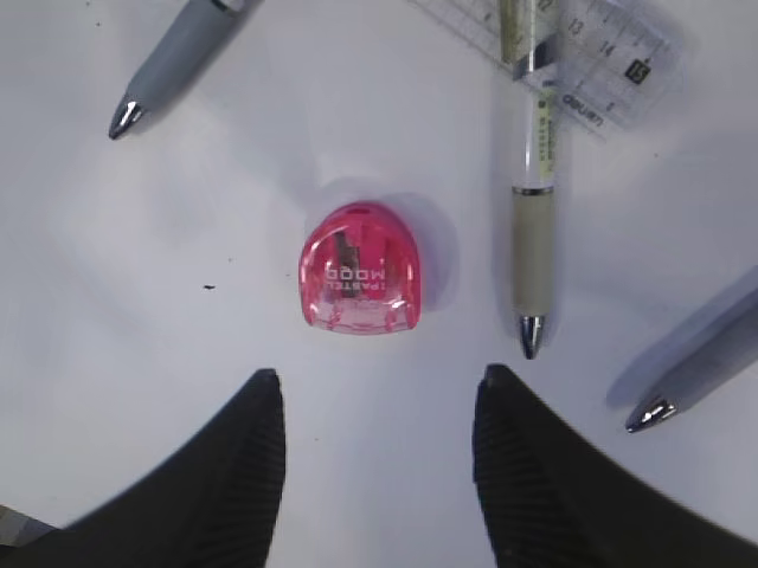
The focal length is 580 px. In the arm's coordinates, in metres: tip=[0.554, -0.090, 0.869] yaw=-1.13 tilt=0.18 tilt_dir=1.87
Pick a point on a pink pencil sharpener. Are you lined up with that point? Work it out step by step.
Pink pencil sharpener: at (359, 260)
Going straight down, the gripper lands at: (405, 272)
Offset right in the image ≈ -0.014 m
Offset up in the image ≈ 0.003 m
Image right, in the arm's axes = (cos(yaw), sin(yaw)) = (cos(-1.13), sin(-1.13)) = (0.427, -0.904)
Image up, in the arm's axes = (-sin(yaw), cos(yaw)) = (0.904, 0.427)
Move = offset right × image right + offset up × image up = -0.014 × (0.427, -0.904) + 0.003 × (0.904, 0.427) = (-0.003, 0.014) m
Goal = tip + move = (0.554, -0.090) + (-0.003, 0.014) = (0.551, -0.076) m
Length of the move = √((-0.003)² + 0.014²) = 0.014 m
Lined up (within 0.02 m)? 0.014 < 0.02, so yes
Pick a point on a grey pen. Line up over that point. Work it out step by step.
Grey pen: at (204, 23)
Going straight down, the gripper lands at: (405, 272)
Offset right in the image ≈ -0.061 m
Offset up in the image ≈ 0.068 m
Image right, in the arm's axes = (cos(yaw), sin(yaw)) = (cos(-1.13), sin(-1.13)) = (0.427, -0.904)
Image up, in the arm's axes = (-sin(yaw), cos(yaw)) = (0.904, 0.427)
Move = offset right × image right + offset up × image up = -0.061 × (0.427, -0.904) + 0.068 × (0.904, 0.427) = (0.035, 0.084) m
Goal = tip + move = (0.554, -0.090) + (0.035, 0.084) = (0.589, -0.006) m
Length of the move = √(0.035² + 0.084²) = 0.091 m
Lined up already (within 0.02 m)? 0.091 ≥ 0.02, so no
